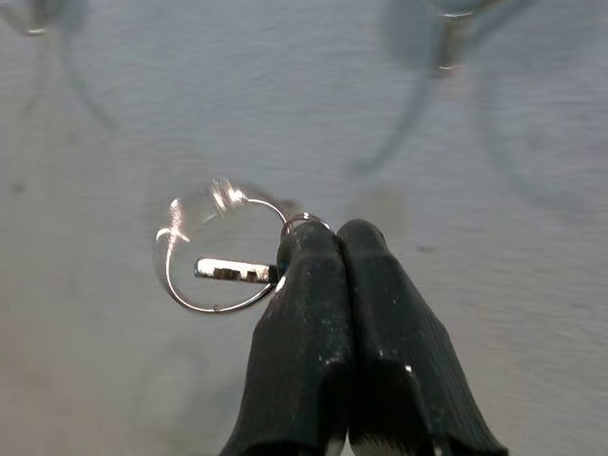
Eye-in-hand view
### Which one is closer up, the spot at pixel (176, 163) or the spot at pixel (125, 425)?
spot at pixel (176, 163)

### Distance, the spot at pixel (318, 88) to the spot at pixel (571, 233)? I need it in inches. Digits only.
4.1

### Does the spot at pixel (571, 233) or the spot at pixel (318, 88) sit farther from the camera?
spot at pixel (318, 88)

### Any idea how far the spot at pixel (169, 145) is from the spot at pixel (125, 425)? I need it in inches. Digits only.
9.6

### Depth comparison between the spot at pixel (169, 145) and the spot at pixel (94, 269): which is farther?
spot at pixel (94, 269)

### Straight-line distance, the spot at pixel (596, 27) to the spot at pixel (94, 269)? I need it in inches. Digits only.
11.5

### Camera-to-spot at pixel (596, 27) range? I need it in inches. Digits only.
4.3

